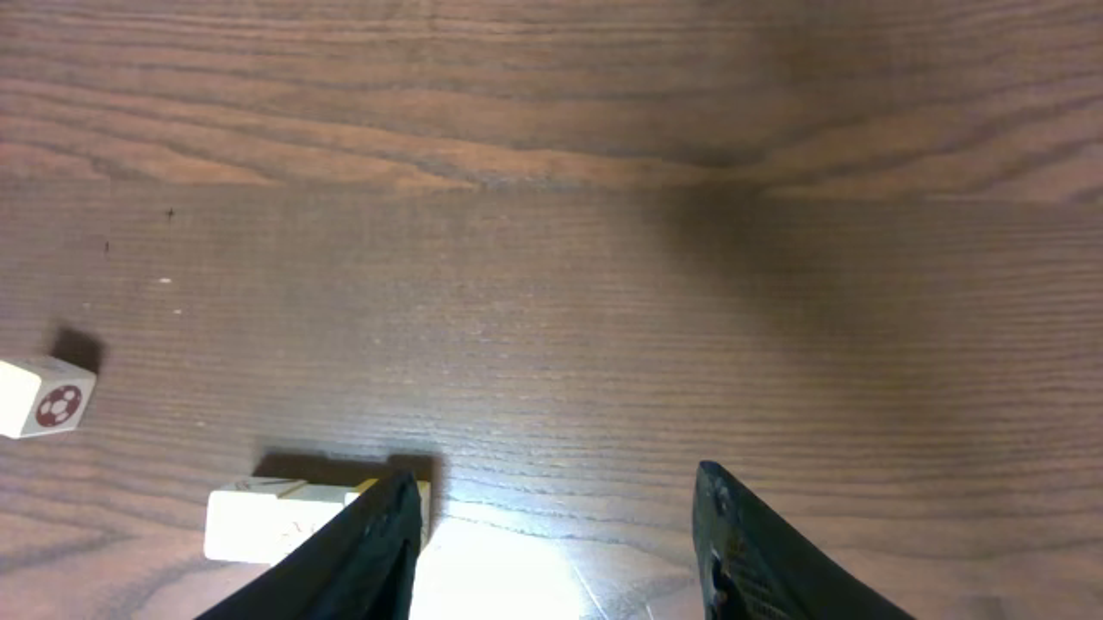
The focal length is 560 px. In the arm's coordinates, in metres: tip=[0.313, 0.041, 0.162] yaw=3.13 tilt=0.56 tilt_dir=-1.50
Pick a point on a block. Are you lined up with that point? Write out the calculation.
Block: pixel (47, 386)
Where the gripper would land: (568, 427)
Gap right in the image: about -0.241 m
Gap up in the image: about 0.018 m
Image right, in the arm's axes = (cos(yaw), sin(yaw)) = (cos(3.13), sin(3.13)) = (-1.000, 0.012)
Image up, in the arm's axes = (-sin(yaw), cos(yaw)) = (-0.012, -1.000)
Move = gap right * image right + gap up * image up = -0.241 * (-1.000, 0.012) + 0.018 * (-0.012, -1.000) = (0.241, -0.021) m
New position = tip + move = (0.313, 0.041) + (0.241, -0.021) = (0.554, 0.020) m
Length of the move = sqrt(0.241^2 + (-0.021)^2) = 0.242 m
Lined up (within 0.02 m)? 0.242 >= 0.02, so no
